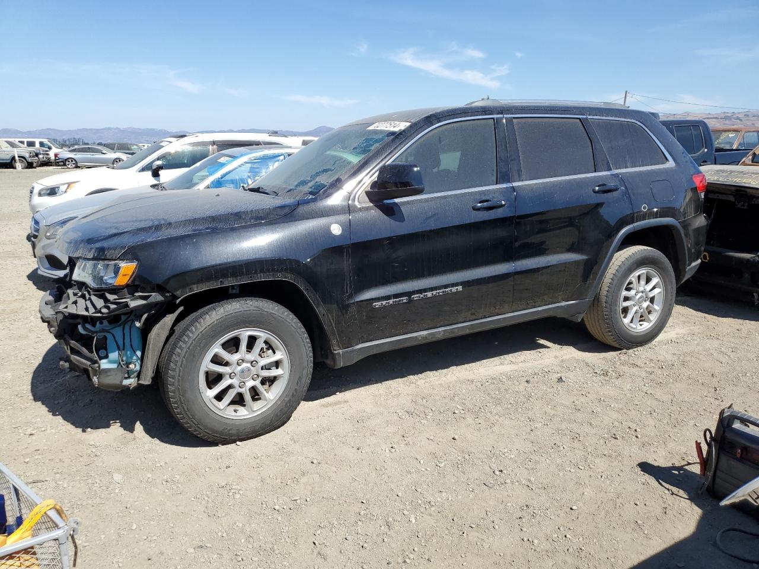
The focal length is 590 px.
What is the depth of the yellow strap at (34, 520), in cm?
217.8
